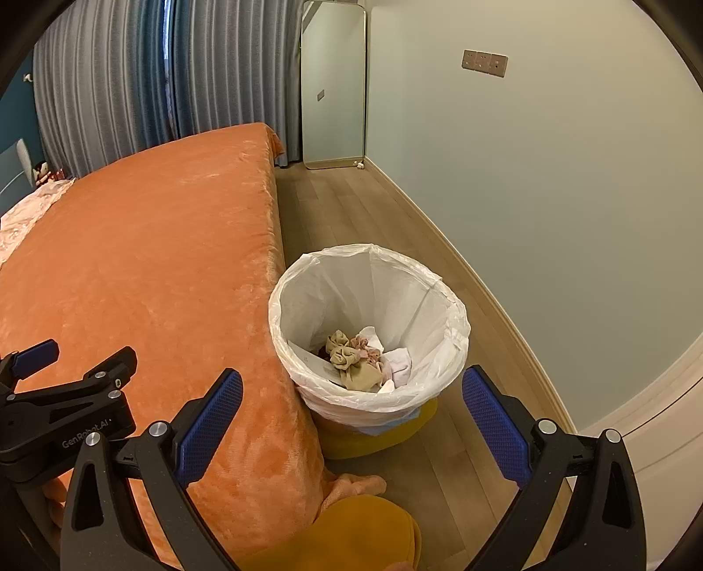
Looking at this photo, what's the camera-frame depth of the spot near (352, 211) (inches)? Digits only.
59.5
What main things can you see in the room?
Bed, lined bin, curtains, mirror, wall socket plate, slippers
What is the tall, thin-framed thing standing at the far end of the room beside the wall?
It is a tall mirror.
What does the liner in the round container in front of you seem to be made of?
Thin white plastic
